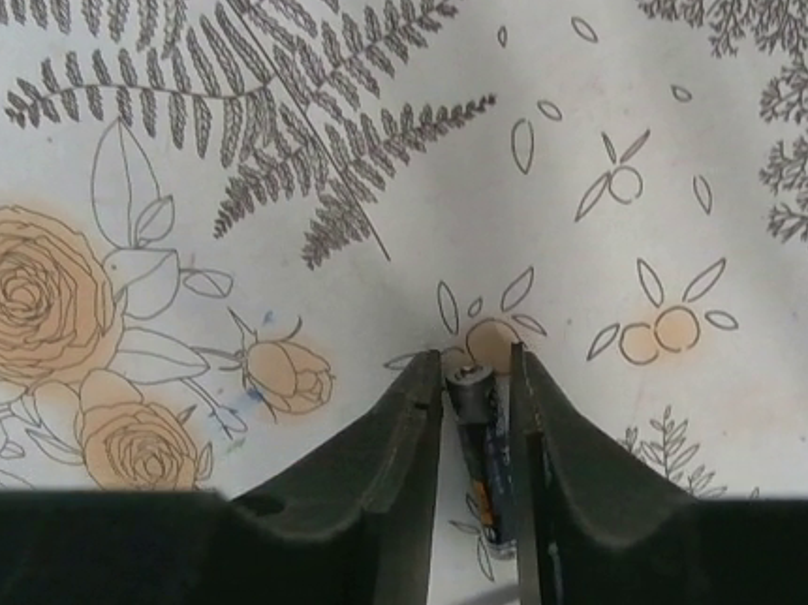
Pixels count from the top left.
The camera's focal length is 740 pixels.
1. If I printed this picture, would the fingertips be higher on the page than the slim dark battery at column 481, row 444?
yes
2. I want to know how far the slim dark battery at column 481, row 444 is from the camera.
0.153m
